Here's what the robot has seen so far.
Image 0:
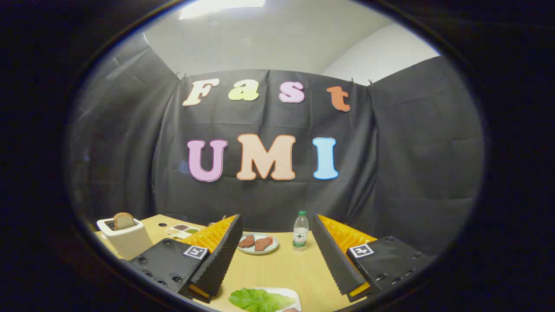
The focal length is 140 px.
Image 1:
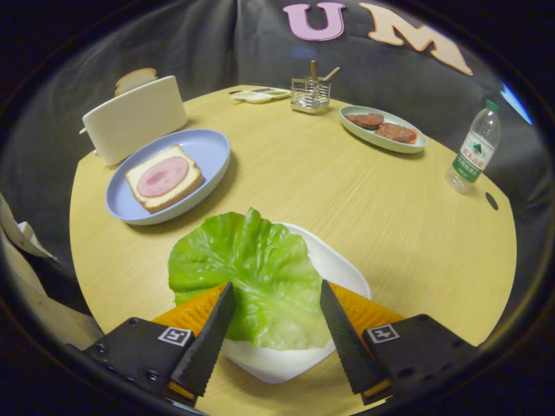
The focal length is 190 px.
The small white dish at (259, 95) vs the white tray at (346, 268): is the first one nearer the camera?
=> no
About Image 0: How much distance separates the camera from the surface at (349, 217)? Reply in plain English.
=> The depth is 86.2 centimeters.
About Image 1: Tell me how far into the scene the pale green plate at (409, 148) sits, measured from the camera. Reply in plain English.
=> Around 27.2 centimeters.
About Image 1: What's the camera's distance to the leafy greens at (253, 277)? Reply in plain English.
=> The depth is 14.8 centimeters.
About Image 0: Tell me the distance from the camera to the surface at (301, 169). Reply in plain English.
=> It's 87.6 centimeters away.
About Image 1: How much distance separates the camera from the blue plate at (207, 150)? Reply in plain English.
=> 28.3 centimeters from the camera.
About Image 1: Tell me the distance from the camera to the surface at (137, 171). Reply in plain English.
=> The camera is 23.8 centimeters from the surface at (137, 171).
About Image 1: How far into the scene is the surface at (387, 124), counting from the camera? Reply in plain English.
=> Roughly 33.5 centimeters.
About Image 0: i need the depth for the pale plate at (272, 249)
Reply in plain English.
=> The pale plate at (272, 249) sits about 49.1 centimeters away.
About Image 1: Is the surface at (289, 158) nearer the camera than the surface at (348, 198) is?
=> no
